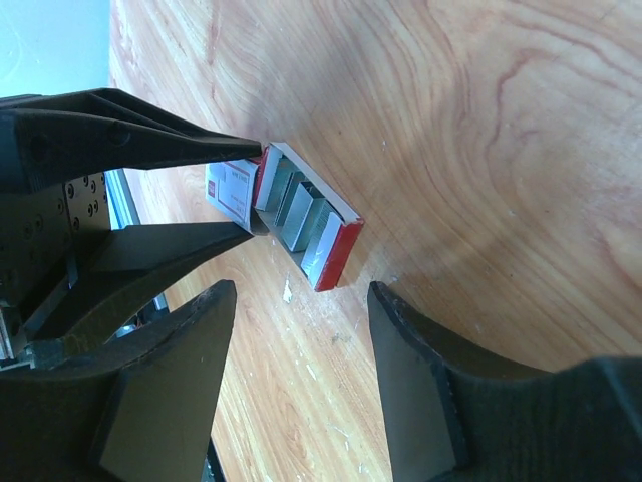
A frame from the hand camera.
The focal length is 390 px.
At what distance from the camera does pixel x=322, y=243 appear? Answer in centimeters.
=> Around 16.1 cm.
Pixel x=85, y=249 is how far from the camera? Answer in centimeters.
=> Around 17.6 cm.
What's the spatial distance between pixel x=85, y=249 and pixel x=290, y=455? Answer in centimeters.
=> Around 16.2 cm.
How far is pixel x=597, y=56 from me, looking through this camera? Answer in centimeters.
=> Around 8.5 cm.
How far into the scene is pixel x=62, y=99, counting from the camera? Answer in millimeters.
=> Around 144 mm.
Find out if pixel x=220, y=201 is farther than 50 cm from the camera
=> No.
